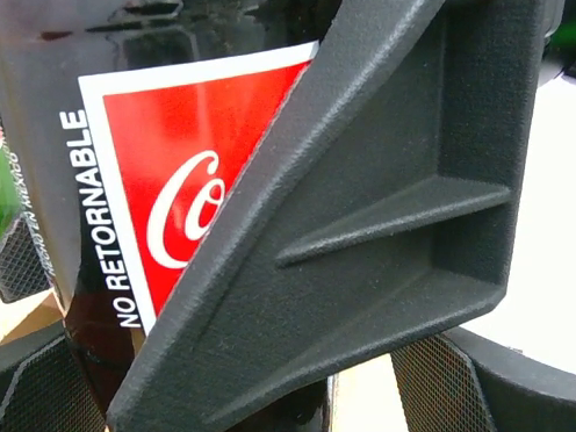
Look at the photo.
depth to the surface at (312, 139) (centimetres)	6.4
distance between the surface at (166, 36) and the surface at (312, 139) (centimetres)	2.4
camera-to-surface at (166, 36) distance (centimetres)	6.1
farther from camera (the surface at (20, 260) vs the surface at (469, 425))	surface at (20, 260)
